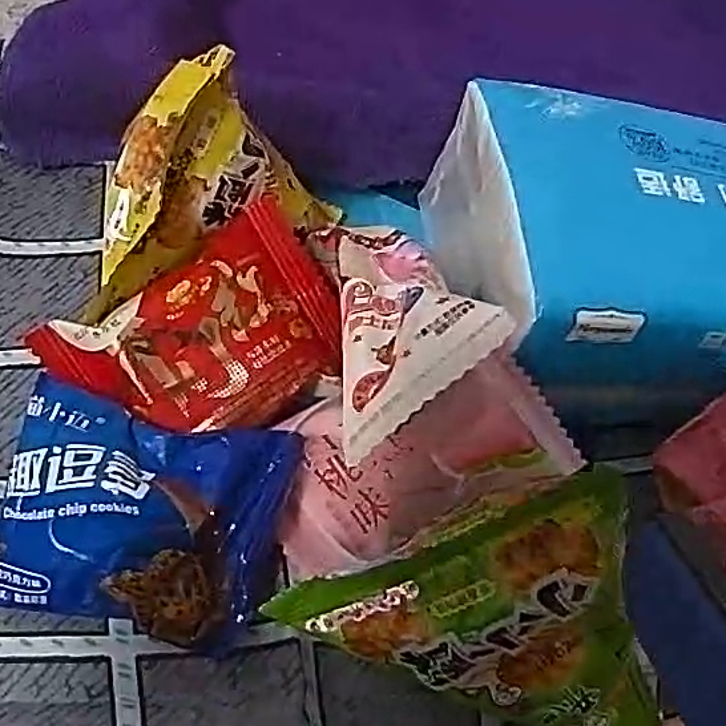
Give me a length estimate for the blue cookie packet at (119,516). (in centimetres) I make the blue cookie packet at (119,516) about 6.0 centimetres.
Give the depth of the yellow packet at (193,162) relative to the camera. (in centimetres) Somewhere near 19.2 centimetres.
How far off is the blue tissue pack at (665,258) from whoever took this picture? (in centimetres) Around 18.9 centimetres.
